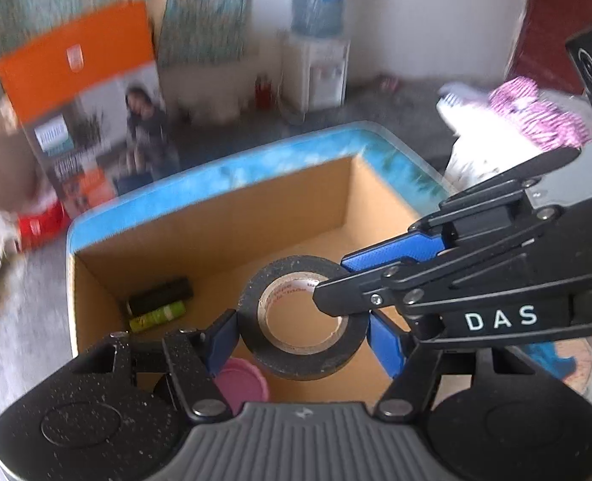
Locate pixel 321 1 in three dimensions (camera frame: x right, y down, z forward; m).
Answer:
(0.112, -1.088, 1.143)

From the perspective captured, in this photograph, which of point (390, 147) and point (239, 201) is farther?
point (390, 147)

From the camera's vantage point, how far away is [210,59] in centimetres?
135.8

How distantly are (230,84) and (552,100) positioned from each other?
4.789 feet

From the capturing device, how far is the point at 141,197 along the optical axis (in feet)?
1.511

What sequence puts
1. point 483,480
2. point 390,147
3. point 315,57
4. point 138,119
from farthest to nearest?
point 315,57
point 138,119
point 390,147
point 483,480

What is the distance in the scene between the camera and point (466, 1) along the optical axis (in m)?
1.538

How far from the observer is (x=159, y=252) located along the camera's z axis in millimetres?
310

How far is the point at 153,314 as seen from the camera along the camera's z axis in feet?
1.028

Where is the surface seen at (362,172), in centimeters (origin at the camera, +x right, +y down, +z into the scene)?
(7.1, -7.3, 33.2)

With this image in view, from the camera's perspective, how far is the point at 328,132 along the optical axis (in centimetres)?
56.5

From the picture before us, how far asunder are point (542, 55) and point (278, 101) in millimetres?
2355

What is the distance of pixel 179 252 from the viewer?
32.3cm

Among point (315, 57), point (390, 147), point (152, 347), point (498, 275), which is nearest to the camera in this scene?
point (498, 275)

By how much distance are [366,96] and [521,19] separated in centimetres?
191.9

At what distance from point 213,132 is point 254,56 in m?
0.474

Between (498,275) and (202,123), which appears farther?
(202,123)

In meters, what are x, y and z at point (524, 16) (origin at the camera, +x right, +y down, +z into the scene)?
(2.003, -1.986, 1.696)

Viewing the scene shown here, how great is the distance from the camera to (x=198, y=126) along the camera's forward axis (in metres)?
1.471

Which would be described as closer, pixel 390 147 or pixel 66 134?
pixel 390 147

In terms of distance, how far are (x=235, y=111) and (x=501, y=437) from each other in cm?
165.6

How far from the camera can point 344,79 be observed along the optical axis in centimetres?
152.2

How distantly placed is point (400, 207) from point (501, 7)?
2781 millimetres
